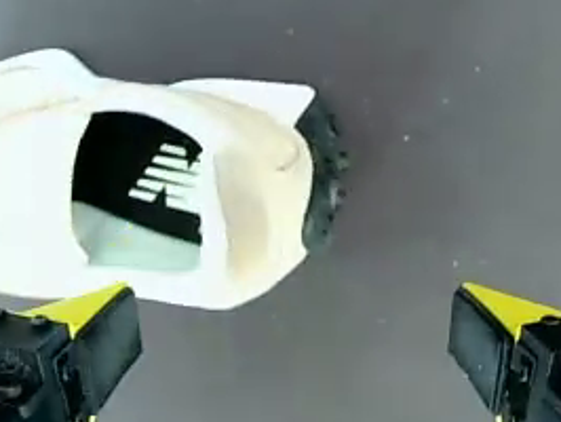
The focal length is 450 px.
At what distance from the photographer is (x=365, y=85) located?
215 millimetres

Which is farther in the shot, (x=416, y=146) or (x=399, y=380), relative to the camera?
(x=399, y=380)

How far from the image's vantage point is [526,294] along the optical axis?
230mm

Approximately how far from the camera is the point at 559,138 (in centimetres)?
20.4

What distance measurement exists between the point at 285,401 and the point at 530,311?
22.0cm

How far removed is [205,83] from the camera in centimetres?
22.4

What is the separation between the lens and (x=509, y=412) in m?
0.080

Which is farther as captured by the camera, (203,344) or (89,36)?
(203,344)

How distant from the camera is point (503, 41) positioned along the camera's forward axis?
0.643 feet

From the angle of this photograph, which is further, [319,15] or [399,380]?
[399,380]

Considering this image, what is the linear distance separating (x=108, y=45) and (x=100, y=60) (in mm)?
10

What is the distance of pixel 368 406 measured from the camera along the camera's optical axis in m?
0.267

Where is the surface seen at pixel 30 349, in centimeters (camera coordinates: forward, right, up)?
(6.9, -4.5, -2.7)

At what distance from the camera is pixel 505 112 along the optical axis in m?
0.206

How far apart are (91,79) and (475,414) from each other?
32.0 cm

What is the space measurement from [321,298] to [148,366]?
0.439 ft

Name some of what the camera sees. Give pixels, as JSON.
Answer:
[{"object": "dark insole", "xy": [150, 186]}]

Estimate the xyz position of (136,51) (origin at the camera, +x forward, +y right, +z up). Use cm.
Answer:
(23.1, -8.3, 8.7)
